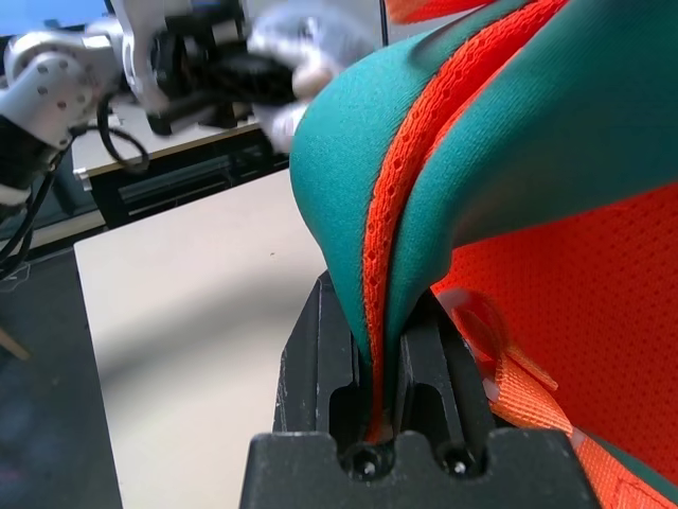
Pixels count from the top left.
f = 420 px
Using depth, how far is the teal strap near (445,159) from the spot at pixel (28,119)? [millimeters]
329 millimeters.

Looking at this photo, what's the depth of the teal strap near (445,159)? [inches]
3.0 inches.

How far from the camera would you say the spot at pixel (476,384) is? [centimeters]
7.8 centimeters.

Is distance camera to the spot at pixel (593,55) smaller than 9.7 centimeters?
Yes.

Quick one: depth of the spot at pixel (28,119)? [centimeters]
29.1 centimeters.

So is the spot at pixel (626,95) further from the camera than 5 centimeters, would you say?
Yes.

